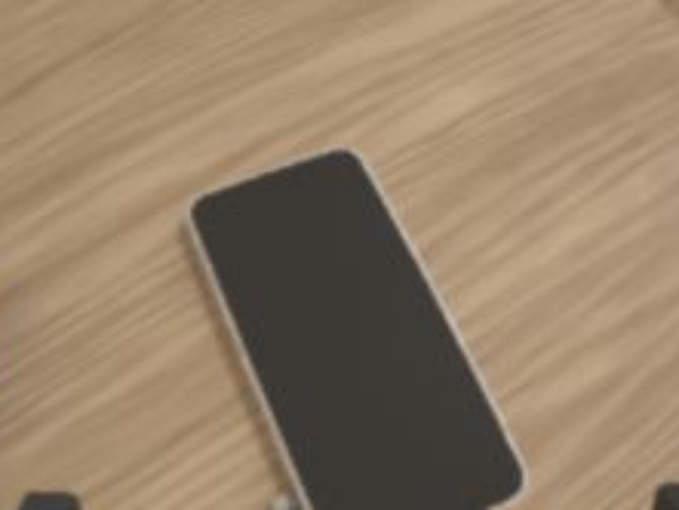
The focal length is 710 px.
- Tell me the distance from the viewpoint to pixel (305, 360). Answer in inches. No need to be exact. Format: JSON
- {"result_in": 9}
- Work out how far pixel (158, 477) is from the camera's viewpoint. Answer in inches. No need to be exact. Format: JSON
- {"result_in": 8}
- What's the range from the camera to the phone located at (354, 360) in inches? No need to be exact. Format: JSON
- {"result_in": 9}
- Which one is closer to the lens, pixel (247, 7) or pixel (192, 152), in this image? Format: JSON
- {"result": "pixel (192, 152)"}
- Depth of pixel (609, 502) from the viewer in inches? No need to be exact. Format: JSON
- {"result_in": 8}
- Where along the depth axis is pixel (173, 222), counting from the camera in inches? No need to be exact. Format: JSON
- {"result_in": 10}
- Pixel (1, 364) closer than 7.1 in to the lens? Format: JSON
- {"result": false}
